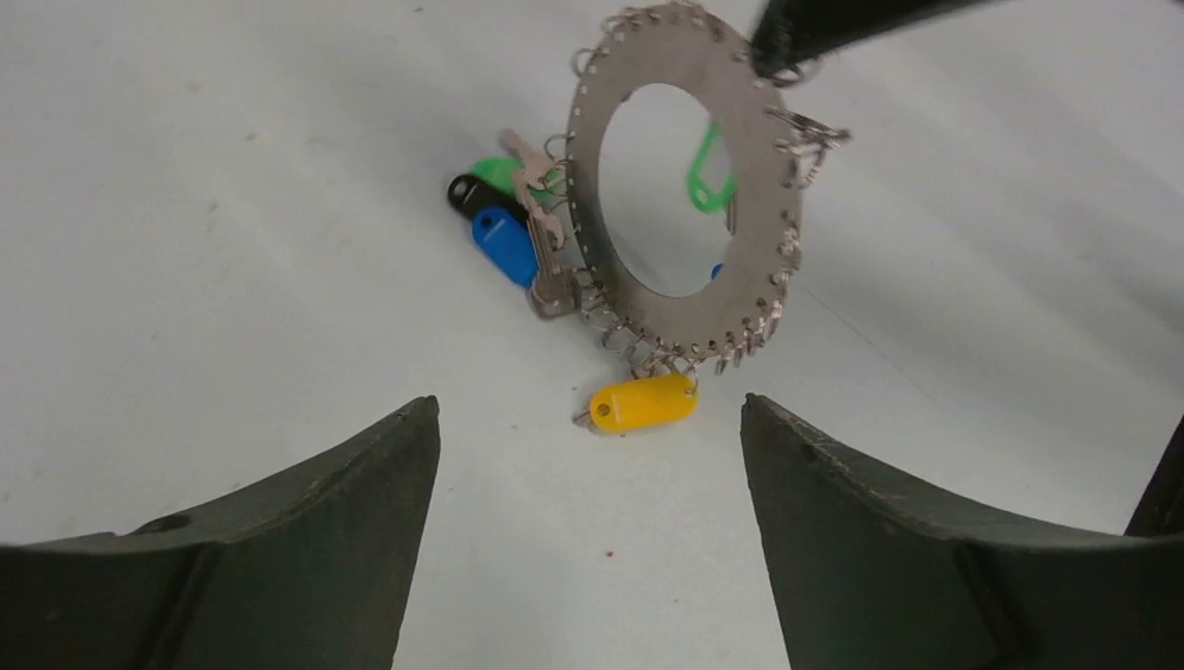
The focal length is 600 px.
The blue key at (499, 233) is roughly 2.3 cm across.
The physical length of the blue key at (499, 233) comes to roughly 4.3 cm.
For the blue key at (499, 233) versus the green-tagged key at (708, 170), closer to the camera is the blue key.
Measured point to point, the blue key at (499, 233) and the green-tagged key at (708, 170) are 12.9 cm apart.
